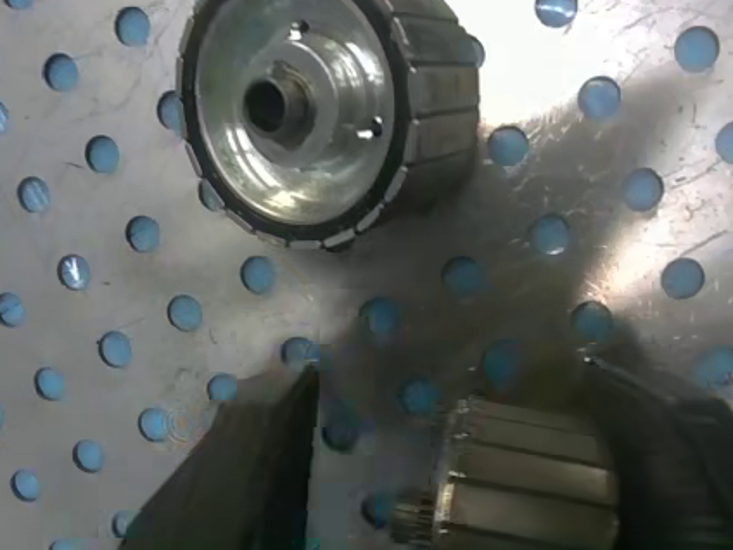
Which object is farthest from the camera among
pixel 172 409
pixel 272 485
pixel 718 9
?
pixel 172 409

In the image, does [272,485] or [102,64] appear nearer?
[272,485]

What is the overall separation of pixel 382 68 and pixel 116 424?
83 millimetres

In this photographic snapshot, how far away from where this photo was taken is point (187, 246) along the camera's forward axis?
11.7 centimetres

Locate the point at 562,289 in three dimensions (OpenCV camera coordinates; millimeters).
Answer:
(30, 2, 106)

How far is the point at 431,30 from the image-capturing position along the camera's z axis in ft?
0.301

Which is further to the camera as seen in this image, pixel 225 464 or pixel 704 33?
pixel 704 33

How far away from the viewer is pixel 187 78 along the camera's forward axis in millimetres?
92

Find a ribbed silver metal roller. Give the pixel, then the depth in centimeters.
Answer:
[514,535], 8.6 centimeters

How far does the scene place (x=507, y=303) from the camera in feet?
0.352

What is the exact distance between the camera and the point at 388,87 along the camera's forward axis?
0.273 feet

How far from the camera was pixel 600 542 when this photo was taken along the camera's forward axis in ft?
0.271

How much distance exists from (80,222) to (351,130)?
0.199 ft

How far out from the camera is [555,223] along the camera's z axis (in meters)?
0.105

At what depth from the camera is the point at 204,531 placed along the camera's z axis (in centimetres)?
6.6

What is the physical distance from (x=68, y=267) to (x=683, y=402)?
103mm

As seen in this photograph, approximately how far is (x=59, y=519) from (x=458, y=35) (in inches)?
4.49

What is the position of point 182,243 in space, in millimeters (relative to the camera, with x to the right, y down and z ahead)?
(-31, -5, 117)
